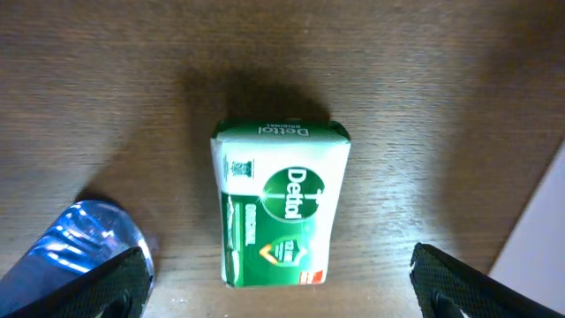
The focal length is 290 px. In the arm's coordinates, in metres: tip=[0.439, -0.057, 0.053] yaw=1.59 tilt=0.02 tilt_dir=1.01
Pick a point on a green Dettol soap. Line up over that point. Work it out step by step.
Green Dettol soap: at (279, 158)
Spot straight below the gripper: (280, 203)
Error right in the picture ≈ -0.001 m
Error up in the picture ≈ 0.021 m
Picture right, in the arm's axes = (cos(yaw), sin(yaw)) = (cos(1.59), sin(1.59)) = (-0.019, 1.000)
Picture up, in the arm's axes = (-sin(yaw), cos(yaw)) = (-1.000, -0.019)
Move = error right · picture right + error up · picture up = -0.001 · (-0.019, 1.000) + 0.021 · (-1.000, -0.019) = (-0.021, -0.001) m
New position = tip + move = (0.439, -0.057) + (-0.021, -0.001) = (0.418, -0.058) m
Length of the move = √((-0.021)² + (-0.001)²) = 0.021 m
Lined up to begin with (within 0.02 m)? 0.021 ≥ 0.02, so no
